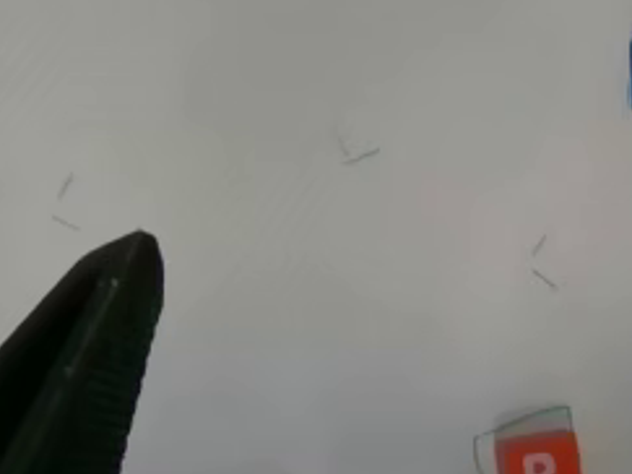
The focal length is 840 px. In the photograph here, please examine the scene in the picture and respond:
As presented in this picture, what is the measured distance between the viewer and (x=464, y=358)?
32.7 cm

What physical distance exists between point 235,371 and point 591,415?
144 millimetres

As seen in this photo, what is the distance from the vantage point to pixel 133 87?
1.078ft

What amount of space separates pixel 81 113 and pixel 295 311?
0.108m

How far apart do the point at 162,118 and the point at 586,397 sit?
0.654ft

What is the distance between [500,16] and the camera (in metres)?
0.343

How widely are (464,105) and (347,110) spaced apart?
48mm

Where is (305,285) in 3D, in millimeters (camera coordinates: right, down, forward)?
(-3, 19, 325)

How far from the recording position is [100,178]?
32.4 cm

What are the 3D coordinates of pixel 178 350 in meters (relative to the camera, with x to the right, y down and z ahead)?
(-0.050, 0.043, 0.319)

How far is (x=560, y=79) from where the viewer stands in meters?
0.343

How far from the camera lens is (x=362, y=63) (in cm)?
33.6

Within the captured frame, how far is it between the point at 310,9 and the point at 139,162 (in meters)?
0.089

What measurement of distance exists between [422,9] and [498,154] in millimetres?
66

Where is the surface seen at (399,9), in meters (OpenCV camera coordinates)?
(0.035, -0.090, 0.340)

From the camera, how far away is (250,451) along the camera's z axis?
0.317 meters

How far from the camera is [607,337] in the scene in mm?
333

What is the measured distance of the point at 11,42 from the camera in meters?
0.327
